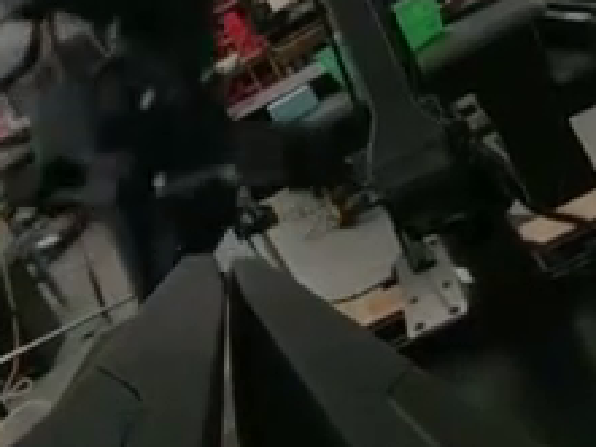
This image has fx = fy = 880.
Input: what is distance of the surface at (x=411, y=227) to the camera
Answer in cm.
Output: 67.0 cm
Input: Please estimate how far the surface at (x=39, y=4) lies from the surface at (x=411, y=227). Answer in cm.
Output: 36.2 cm
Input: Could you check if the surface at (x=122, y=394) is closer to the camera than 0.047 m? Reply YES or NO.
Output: NO
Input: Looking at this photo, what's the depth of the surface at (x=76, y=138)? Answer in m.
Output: 0.400 m
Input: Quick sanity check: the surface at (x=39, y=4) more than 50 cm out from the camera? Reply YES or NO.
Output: NO
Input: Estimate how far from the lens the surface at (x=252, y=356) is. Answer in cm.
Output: 8.8 cm
